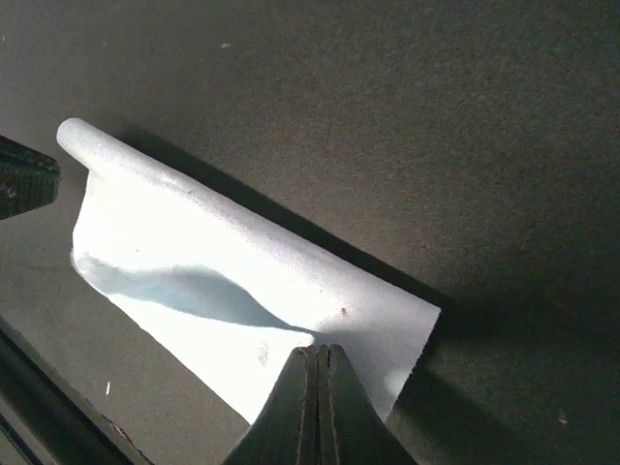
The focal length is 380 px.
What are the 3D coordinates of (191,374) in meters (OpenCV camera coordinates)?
(-0.041, 0.051, 0.136)

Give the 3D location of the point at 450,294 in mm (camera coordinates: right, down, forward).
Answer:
(35, 15, 91)

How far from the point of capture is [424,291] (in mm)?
94

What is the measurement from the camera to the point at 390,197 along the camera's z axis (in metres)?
0.097

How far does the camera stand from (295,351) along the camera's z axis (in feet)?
0.290

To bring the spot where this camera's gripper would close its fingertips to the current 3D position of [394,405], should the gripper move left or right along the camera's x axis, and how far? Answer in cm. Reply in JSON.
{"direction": "right", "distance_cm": 2.1}

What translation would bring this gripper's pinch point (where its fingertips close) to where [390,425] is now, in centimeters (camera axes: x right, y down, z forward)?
(2.0, 1.8, 0.6)

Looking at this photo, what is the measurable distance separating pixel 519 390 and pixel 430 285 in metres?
0.030

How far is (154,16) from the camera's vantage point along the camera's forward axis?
13.1cm

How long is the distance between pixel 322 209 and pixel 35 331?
0.170 m

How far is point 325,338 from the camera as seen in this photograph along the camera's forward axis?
0.336 ft

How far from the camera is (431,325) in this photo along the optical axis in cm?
9.2

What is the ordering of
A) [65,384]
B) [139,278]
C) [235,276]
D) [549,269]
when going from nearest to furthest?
[549,269] → [235,276] → [139,278] → [65,384]

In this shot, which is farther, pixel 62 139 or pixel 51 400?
pixel 51 400

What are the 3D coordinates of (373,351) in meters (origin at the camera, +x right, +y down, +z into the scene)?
(0.017, 0.030, 0.097)

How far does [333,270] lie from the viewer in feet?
0.330

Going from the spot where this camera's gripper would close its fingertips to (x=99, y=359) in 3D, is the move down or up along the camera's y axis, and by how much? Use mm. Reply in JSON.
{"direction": "down", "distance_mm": 21}

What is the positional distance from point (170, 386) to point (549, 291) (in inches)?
5.06

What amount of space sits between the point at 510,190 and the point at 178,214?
97 millimetres

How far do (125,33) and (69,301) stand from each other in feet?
0.384

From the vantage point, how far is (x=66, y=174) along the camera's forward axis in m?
0.164

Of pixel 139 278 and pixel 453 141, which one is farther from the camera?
pixel 139 278

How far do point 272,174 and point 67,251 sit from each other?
11.4 cm

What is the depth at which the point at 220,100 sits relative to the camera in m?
0.120

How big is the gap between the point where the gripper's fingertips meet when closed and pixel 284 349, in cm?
2.0

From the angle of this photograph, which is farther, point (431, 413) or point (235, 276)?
point (235, 276)

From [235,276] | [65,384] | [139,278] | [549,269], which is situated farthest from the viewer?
[65,384]
